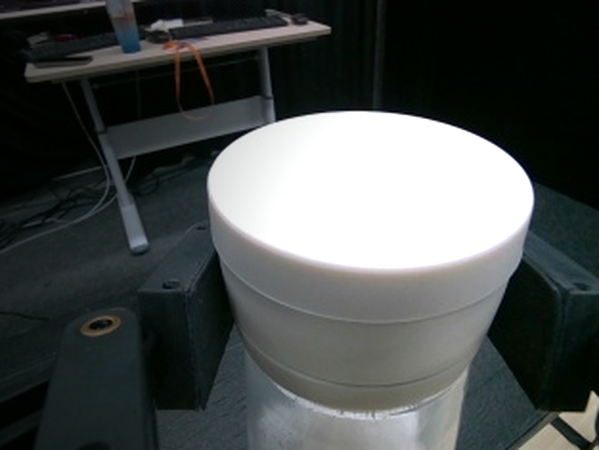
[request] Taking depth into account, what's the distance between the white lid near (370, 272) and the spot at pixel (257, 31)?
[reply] I'd say 149.7 cm.
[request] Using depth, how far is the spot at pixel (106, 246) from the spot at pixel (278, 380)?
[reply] The distance is about 164.8 cm.
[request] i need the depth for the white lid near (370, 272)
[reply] Somewhere near 5.7 cm.
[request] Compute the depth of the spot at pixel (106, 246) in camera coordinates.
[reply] The camera is 156.4 cm from the spot at pixel (106, 246).
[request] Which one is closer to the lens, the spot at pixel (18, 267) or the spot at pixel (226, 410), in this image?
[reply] The spot at pixel (226, 410), it seems.
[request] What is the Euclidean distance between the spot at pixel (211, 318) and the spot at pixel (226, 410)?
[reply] Straight line: 12.9 cm.
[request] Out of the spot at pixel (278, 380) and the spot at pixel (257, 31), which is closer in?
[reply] The spot at pixel (278, 380) sits closer.
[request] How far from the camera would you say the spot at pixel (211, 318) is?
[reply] It's 8.0 cm away.
